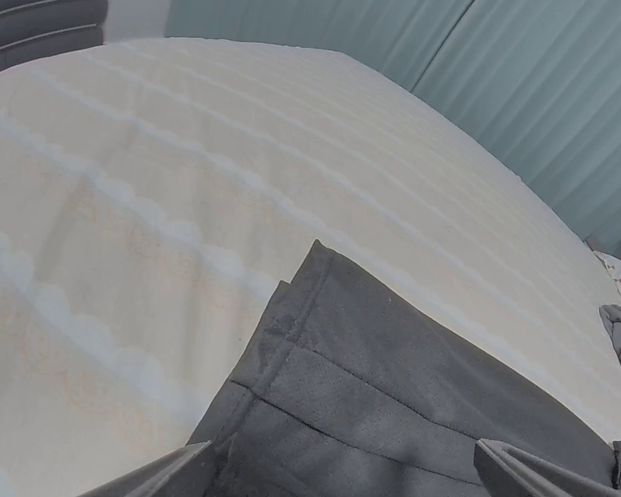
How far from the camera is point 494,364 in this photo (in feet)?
0.59

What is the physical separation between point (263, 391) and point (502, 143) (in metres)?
1.63

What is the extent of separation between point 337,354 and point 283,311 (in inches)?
1.47

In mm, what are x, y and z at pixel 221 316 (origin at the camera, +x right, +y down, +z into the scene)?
(-46, 33, 139)

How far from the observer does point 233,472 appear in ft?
0.29

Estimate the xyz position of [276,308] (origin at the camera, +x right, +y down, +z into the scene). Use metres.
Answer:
(-0.019, 0.032, 0.152)

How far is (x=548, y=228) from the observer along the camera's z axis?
0.67 meters

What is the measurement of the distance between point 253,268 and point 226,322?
0.132 feet

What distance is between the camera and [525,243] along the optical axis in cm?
43.1

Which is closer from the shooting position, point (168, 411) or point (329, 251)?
point (168, 411)

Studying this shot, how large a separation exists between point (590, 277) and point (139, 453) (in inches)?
40.38

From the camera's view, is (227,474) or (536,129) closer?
(227,474)

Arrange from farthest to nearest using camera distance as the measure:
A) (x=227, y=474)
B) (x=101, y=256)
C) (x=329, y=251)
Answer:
(x=329, y=251), (x=101, y=256), (x=227, y=474)

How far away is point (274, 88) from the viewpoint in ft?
1.33

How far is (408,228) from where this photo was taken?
0.886 feet

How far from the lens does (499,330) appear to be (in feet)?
0.73

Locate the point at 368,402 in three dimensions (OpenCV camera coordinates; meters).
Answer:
(0.028, 0.076, 0.125)

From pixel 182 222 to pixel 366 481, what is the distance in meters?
0.17

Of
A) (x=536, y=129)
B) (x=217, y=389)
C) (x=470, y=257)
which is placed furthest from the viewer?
(x=536, y=129)

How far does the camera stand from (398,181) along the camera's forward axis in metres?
0.34

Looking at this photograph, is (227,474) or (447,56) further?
(447,56)

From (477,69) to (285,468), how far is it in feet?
5.35

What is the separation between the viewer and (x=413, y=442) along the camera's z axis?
0.12 m
